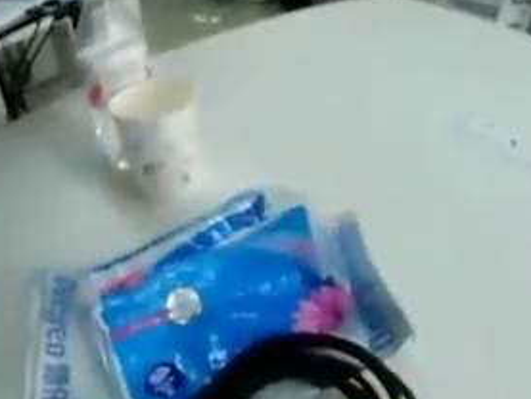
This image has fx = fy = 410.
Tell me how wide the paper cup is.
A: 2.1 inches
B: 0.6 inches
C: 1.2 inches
A: 2.1 inches
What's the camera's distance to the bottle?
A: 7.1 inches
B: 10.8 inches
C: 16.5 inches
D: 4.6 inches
B: 10.8 inches
